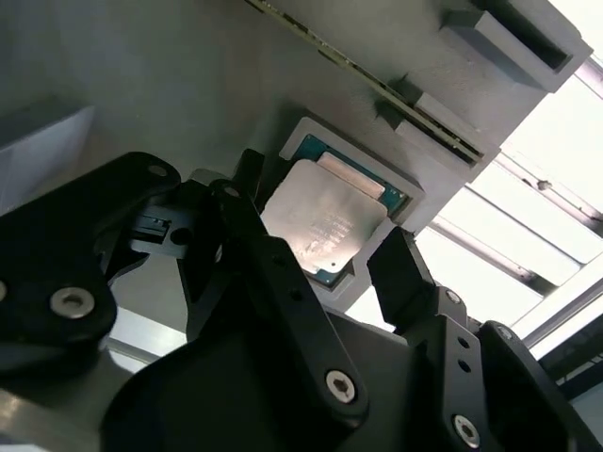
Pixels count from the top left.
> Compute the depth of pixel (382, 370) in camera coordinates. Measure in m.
About 0.078 m.
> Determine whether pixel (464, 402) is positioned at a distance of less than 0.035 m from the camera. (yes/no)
No.
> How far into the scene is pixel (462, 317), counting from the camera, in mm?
About 111 mm.
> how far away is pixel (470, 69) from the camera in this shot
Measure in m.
About 0.133 m.
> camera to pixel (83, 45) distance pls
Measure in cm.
About 12.9 cm.
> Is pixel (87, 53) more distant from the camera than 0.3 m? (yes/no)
No.
